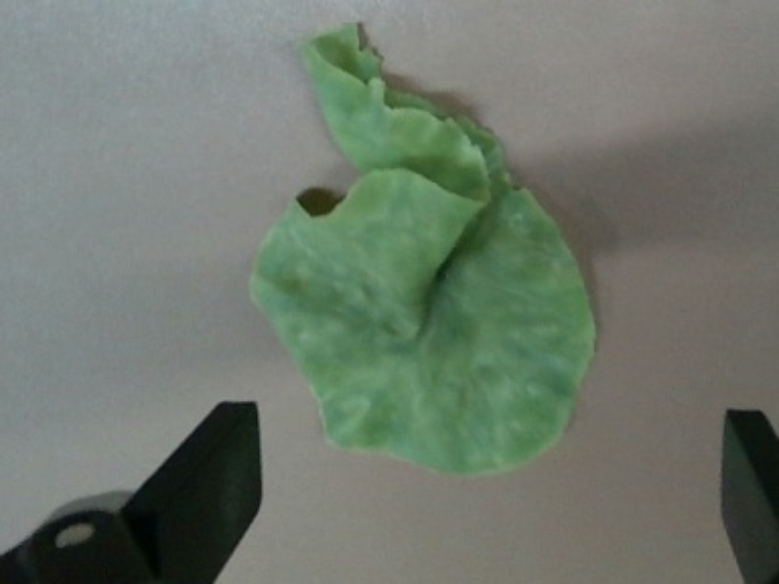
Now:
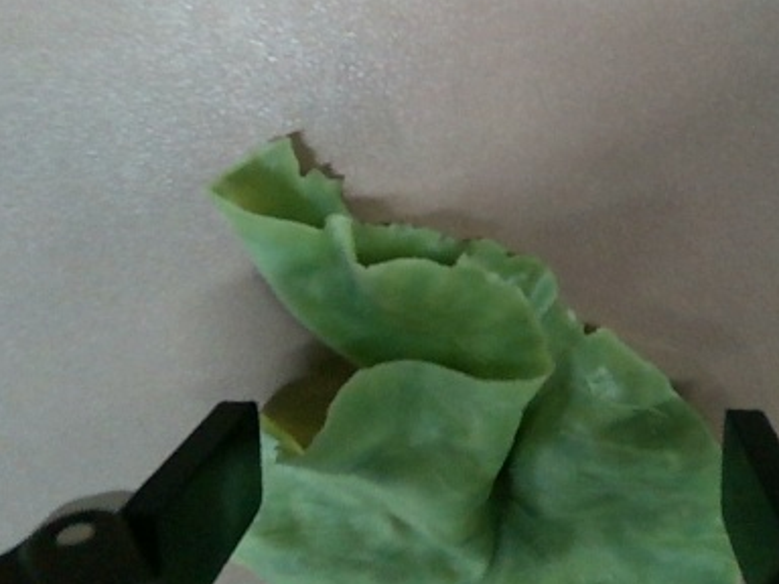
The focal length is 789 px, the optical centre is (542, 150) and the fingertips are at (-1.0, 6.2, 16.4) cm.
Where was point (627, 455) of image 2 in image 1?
[525, 277]
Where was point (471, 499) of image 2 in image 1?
[421, 274]
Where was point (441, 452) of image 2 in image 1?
[409, 235]
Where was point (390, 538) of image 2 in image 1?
[359, 300]
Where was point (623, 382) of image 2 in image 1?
[531, 226]
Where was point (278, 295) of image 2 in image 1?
[328, 123]
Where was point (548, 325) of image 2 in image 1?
[492, 179]
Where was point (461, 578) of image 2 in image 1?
[399, 336]
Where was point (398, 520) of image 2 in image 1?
[368, 287]
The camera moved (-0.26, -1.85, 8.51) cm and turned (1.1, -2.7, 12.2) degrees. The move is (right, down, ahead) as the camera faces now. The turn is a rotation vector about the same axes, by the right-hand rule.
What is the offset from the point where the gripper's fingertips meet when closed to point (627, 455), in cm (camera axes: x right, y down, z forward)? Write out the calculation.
Same point in image 1: (525, 277)
Lens distortion: small
Corrected for the turn = (525, 277) rotated by (-1.1, 2.7, -12.2) degrees = (591, 289)
Shift in y = 289 − 455 = -166 px
Pixels from centre = 289 − 150 = 139 px
Depth = (focal length × move down − pixels from centre × move ahead) / shift = (789 × (-1.85) − 139 × 8.51) / (-166) = (-1459.65 − 1182.89) / (-166) = -2642.54 / (-166) = 15.9 cm
Right of the camera = (x − centre x) × depth / focal length = (627 − 542) × 15.9 / 789 = 1.7 cm
Down from the camera = (y − centre y) × depth / focal length = (455 − 150) × 15.9 / 789 = 6.1 cm
Offset = (right, down, depth) − fingertips = (1.7, 6.1, 15.9) − (-1.0, 6.2, 16.4) = (2.7, -0.1, -0.5) cm
If I closed now, would that point be between the fingertips? maybe
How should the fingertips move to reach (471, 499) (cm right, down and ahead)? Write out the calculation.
Same point in image 1: (421, 274)
Lens distortion: small
Corrected for the turn = (421, 274) rotated by (-1.1, 2.7, -12.2) degrees = (489, 308)
Shift in y = 308 − 499 = -191 px
Pixels from centre = 308 − 150 = 158 px
Depth = (focal length × move down − pixels from centre × move ahead) / shift = (789 × (-1.85) − 158 × 8.51) / (-191) = (-1459.65 − 1344.58) / (-191) = -2804.23 / (-191) = 14.7 cm
Right of the camera = (x − centre x) × depth / focal length = (471 − 542) × 14.7 / 789 = -1.3 cm
Down from the camera = (y − centre y) × depth / focal length = (499 − 150) × 14.7 / 789 = 6.5 cm
Offset = (right, down, depth) − fingertips = (-1.3, 6.5, 14.7) − (-1.0, 6.2, 16.4) = (-0.3, 0.3, -1.7) cm
If I closed now, would that point be between the fingertips? yes
